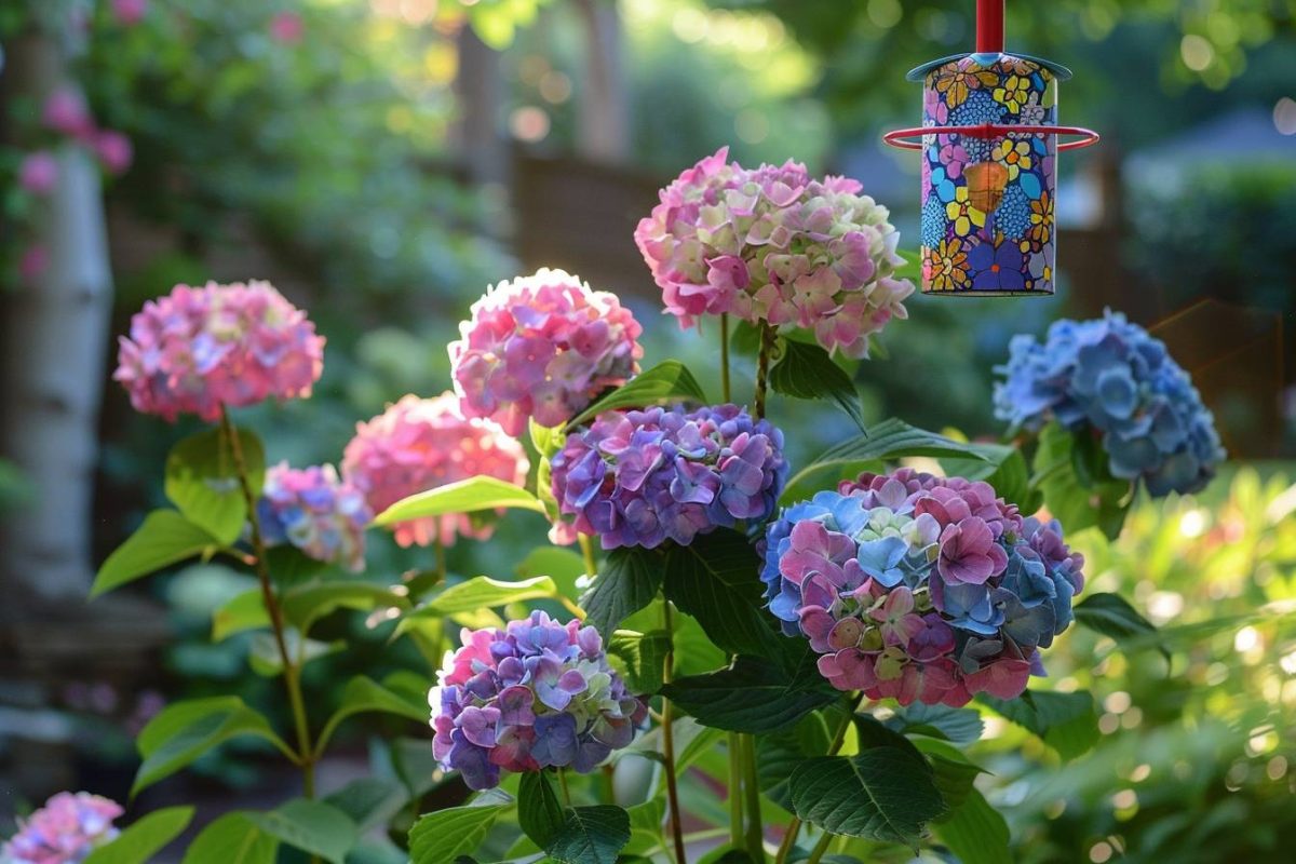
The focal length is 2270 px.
- Which of the thick flower stem located at [274, 612] and the pink hydrangea bloom located at [775, 251] is at the greater distance from the camera?
- The thick flower stem.
- How far is the blue and pink hydrangea flower head located at [921, 585] from where the picture was taken, in m?
- 1.14m.
- How long is the red metal ring from one end to the other, in m?
- 0.13m.
- Judging from the image, how far is the pink hydrangea bloom located at [775, 251] from the red metal ring located at [991, 134], in m?
- 0.16m.
- I'd like the real length of the blue hydrangea bloom located at [1114, 401], please. [m]
- 0.16m.
